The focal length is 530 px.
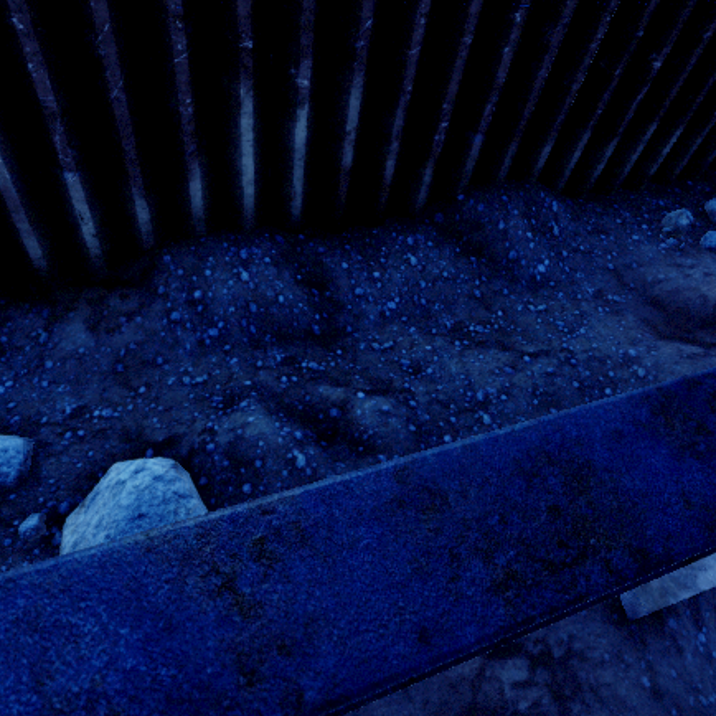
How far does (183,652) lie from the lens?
75 cm

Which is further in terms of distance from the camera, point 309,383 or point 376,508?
point 309,383

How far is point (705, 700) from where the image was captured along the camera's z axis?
16.5ft

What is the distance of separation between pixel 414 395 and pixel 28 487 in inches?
135

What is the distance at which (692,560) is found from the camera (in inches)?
53.0

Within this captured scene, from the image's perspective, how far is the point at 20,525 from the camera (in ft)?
12.8

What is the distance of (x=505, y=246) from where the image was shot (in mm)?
6229

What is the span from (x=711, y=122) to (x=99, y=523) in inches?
322

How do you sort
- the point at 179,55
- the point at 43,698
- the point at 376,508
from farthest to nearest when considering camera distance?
the point at 179,55, the point at 376,508, the point at 43,698

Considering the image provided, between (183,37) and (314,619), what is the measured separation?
4304mm

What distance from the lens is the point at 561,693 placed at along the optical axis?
180 inches

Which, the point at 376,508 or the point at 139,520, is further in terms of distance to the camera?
the point at 139,520

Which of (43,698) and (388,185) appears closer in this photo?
(43,698)

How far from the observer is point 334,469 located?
14.8 feet

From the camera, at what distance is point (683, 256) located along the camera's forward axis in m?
6.84

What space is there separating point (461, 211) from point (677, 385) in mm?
5269

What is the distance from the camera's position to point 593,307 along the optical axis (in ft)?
20.6

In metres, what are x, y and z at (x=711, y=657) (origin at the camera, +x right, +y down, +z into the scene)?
(3.43, 2.91, 5.29)

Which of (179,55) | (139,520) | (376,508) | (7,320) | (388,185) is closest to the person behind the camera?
(376,508)

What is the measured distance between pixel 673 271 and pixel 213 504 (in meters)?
6.10

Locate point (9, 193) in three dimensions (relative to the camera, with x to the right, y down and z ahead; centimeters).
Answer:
(-289, -136, 424)

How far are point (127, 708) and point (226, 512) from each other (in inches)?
11.5

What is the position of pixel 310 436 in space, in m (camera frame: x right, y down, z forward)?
(-0.43, 0.69, 4.68)
